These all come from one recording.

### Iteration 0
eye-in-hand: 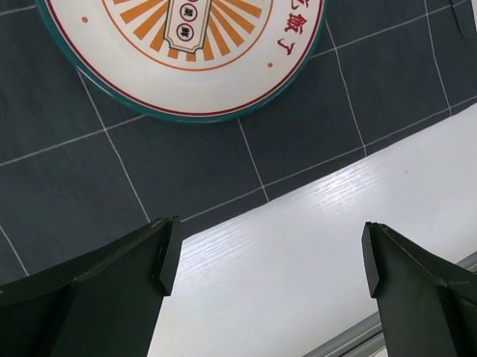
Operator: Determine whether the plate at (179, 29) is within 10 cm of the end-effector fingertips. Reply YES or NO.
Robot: NO

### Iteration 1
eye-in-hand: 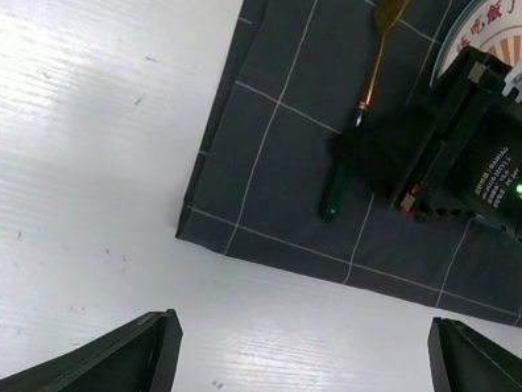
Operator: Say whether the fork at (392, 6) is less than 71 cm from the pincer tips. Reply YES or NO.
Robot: YES
